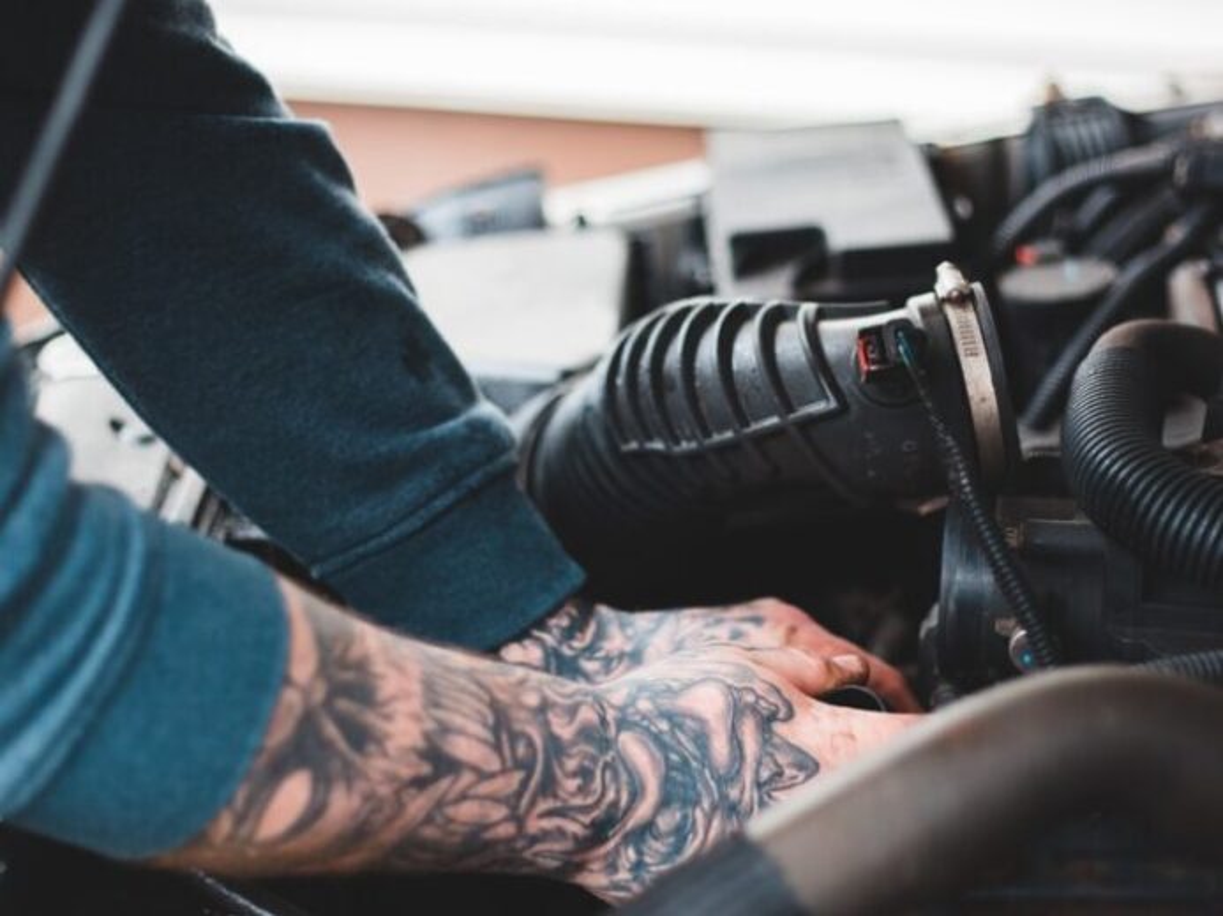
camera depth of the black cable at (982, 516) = 80 centimeters.
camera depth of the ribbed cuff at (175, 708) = 65 centimeters.
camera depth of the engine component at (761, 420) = 92 centimeters.
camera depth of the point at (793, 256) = 124 centimeters.
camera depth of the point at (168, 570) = 65 centimeters.
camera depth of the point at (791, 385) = 90 centimeters.
